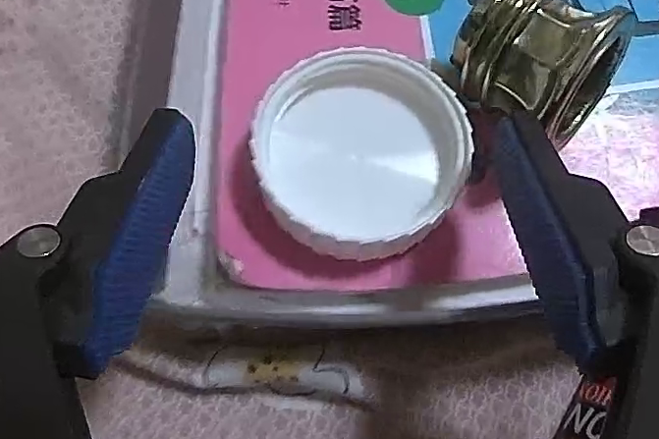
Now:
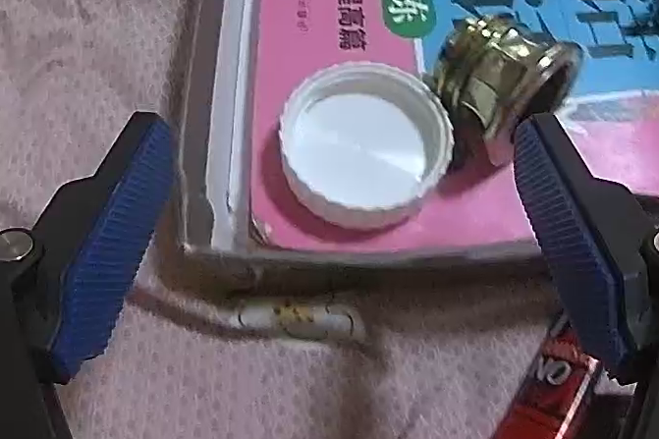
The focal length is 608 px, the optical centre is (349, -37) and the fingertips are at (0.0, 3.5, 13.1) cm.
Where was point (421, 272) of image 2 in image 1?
[433, 312]
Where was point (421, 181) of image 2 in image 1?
[434, 196]
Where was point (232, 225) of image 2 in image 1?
[197, 254]
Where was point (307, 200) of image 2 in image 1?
[289, 226]
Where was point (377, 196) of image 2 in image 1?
[377, 219]
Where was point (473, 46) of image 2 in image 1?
[507, 16]
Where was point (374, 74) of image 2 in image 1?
[371, 62]
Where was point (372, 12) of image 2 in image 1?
out of view
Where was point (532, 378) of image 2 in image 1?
[567, 431]
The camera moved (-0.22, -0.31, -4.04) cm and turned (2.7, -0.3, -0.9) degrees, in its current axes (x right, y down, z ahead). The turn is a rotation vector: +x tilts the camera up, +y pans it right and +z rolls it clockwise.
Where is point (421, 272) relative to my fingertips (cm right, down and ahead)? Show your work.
Match in image 1: (433, 312)
Lens distortion: too large to triangulate
Estimated depth ~ 14.1 cm
Right of the camera ~ 1.9 cm
Down from the camera ~ 7.9 cm
From the fingertips = (right, down, depth) - fingertips = (1.9, 7.9, 14.1) - (0.0, 3.5, 13.1) = (1.9, 4.4, 1.0) cm
Between the fingers? no
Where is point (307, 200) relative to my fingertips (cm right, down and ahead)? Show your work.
Match in image 1: (289, 226)
Lens distortion: noticeable, but triangulation still works here
Corrected for the turn = (289, 226) rotated by (-2.7, 0.3, 0.9) degrees = (286, 260)
Disparity in y = 260 - 200 = 60 px
Pixels from centre = 260 - (-37) = 297 px
Depth = (focal length * move down - pixels from centre * move ahead) / disparity = (608 * (-0.31) - 297 * (-4.04)) / 60 = (-188.48 - (-1199.88)) / 60 = 1011.4 / 60 = 16.9 cm
Right of the camera ~ -1.2 cm
Down from the camera ~ 6.9 cm
From the fingertips = (right, down, depth) - fingertips = (-1.2, 6.9, 16.9) - (0.0, 3.5, 13.1) = (-1.2, 3.4, 3.8) cm
Between the fingers? no
